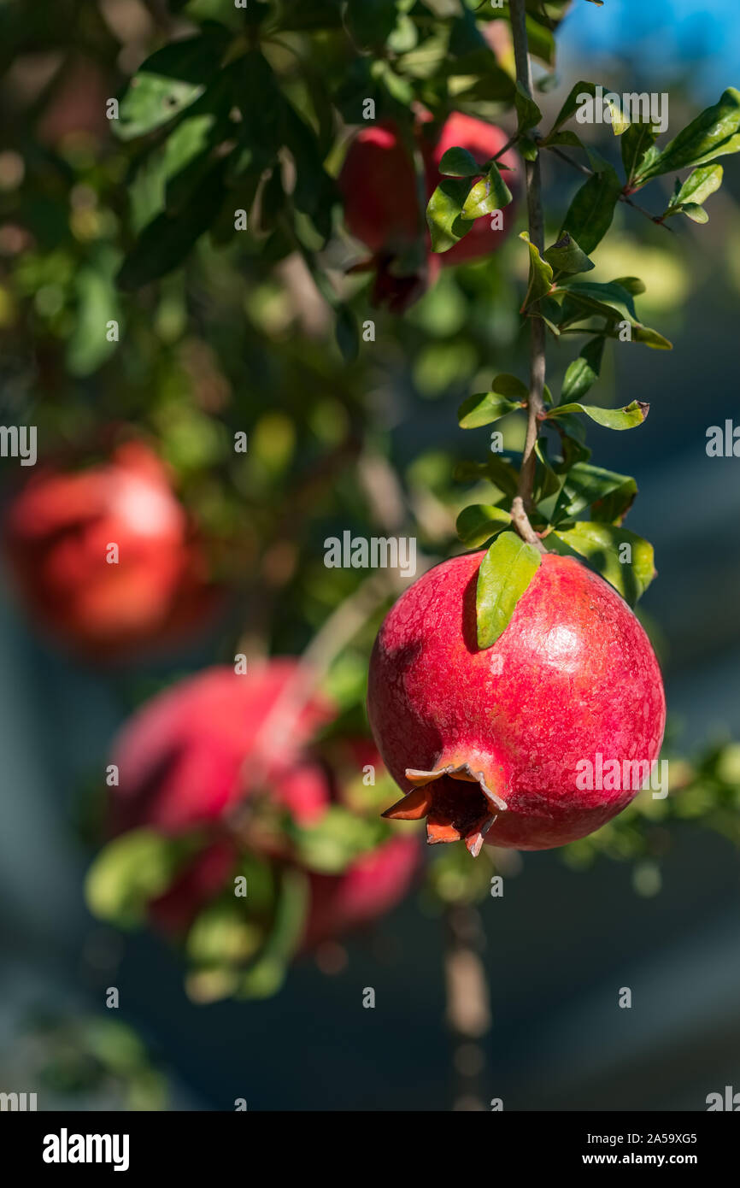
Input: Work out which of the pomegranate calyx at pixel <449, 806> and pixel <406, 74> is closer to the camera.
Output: Closer: the pomegranate calyx at pixel <449, 806>
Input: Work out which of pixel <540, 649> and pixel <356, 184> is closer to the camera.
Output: Closer: pixel <540, 649>
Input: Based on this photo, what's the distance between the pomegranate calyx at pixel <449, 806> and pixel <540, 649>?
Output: Just about 54 mm.
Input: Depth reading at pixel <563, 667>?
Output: Close to 530 mm.
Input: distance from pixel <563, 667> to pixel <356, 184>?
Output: Approximately 221 mm.
